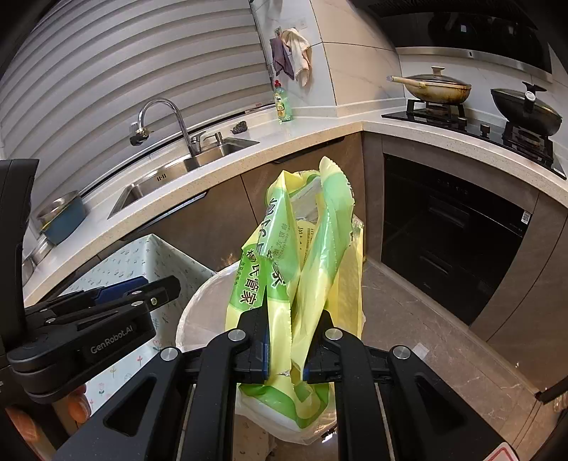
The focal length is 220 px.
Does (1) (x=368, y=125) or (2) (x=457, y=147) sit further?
(1) (x=368, y=125)

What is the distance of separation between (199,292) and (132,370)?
16.8 centimetres

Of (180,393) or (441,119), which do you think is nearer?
(180,393)

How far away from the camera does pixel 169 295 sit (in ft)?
0.467

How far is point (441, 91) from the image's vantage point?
52.0 centimetres

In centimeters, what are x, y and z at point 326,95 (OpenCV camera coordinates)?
(17.6, -61.8, 79.8)

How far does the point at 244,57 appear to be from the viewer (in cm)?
89.4

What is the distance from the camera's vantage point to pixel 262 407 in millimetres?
67

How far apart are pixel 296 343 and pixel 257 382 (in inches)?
0.83

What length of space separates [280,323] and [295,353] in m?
0.013

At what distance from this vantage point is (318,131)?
0.660 meters

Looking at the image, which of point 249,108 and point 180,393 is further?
point 249,108

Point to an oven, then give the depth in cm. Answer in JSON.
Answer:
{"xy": [451, 231], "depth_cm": 61.4}

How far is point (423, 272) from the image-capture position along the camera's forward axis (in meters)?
0.829

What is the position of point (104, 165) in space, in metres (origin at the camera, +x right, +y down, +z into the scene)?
(-0.927, -0.373, 0.802)

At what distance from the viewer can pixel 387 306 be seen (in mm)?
948

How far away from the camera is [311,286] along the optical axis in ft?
0.272

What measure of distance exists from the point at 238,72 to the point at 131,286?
1.232 meters

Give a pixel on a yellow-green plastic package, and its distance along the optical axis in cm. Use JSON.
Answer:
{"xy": [312, 255], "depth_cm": 8.9}
